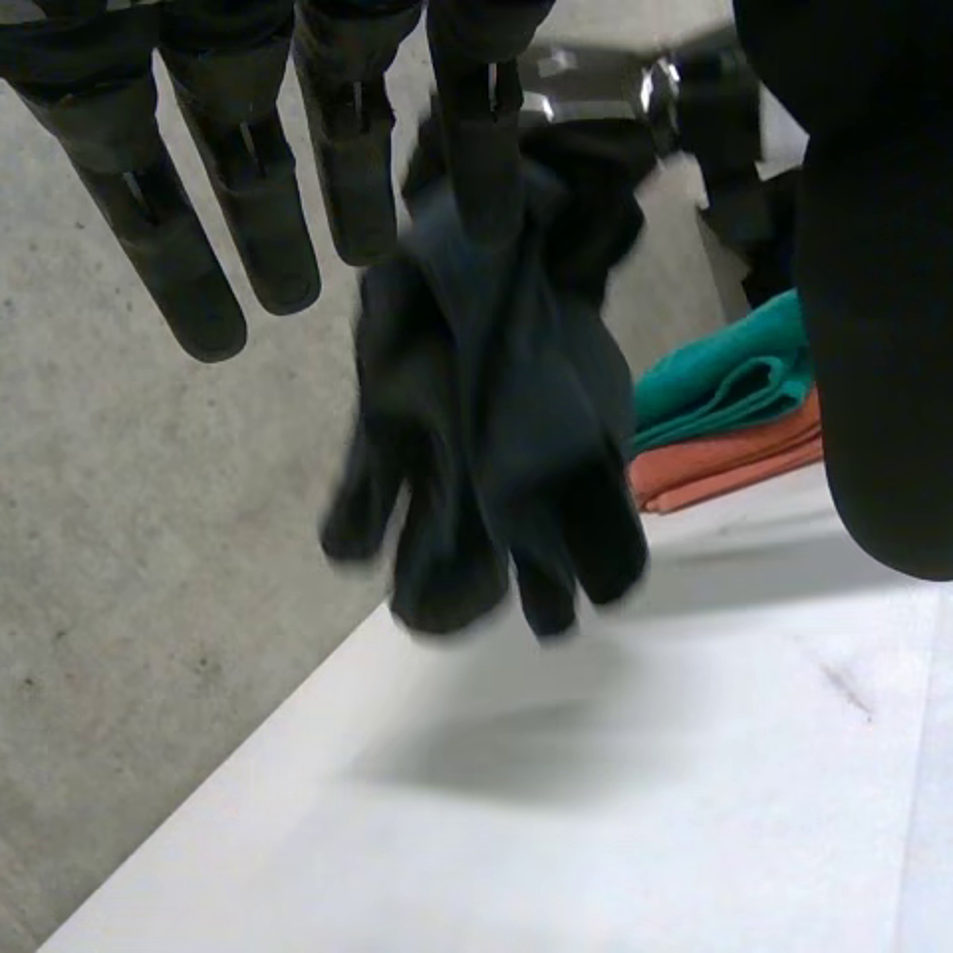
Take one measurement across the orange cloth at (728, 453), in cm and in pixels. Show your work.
Actual size ≈ 4.3 cm
Edges: (722, 436), (741, 486)
Size in the image = √((741 − 722)² + (486 − 436)²) = 53 px
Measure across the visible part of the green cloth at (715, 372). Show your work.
Actual size ≈ 7.9 cm
Edges: (699, 340), (742, 425)
Size in the image = √((742 − 699)² + (425 − 340)²) = 95 px
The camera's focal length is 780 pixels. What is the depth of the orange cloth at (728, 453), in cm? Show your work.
Distance from the camera = focal length × actual size / size in the image = 780 × 4.3 / 53 = 63.3 cm
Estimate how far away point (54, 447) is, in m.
0.61
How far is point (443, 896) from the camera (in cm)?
38.0
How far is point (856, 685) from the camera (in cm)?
37.0
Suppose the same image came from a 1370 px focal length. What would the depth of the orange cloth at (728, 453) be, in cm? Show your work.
Distance from the camera = focal length × actual size / size in the image = 1370 × 4.3 / 53 = 111.2 cm
